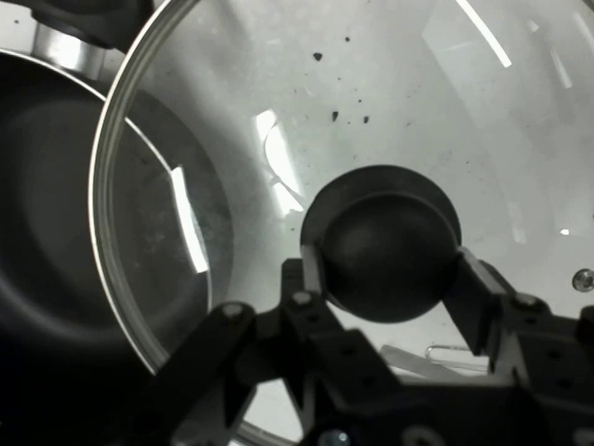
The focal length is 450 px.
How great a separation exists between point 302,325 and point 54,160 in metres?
0.299

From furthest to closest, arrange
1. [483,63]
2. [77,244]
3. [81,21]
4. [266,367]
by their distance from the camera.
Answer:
[77,244], [483,63], [81,21], [266,367]

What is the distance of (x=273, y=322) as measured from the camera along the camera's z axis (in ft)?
0.411

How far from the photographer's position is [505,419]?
8.8cm

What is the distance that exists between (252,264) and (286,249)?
1.19 inches

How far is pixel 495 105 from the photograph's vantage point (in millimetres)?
302

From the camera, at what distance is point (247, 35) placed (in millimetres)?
306

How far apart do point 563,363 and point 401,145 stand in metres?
0.237

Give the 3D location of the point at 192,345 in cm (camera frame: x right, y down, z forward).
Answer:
(-2.4, 2.9, 10.7)

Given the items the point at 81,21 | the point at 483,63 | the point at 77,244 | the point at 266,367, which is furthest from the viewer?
the point at 77,244

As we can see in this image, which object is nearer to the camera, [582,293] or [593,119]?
[593,119]

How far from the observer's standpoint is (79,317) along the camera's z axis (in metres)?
0.373

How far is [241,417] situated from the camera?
0.383ft

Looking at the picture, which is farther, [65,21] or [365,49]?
[365,49]

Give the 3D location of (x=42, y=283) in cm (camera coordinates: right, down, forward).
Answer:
(-20.6, 4.9, 36.9)

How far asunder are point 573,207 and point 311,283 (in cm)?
25.6

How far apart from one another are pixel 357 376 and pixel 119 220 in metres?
0.162

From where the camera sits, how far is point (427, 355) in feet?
1.146

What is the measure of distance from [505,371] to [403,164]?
0.228 metres

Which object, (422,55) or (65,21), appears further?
(422,55)

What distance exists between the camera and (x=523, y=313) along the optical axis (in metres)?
0.120

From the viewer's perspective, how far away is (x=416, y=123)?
31.0 cm

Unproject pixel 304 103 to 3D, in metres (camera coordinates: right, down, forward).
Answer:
(0.005, -0.082, 0.314)
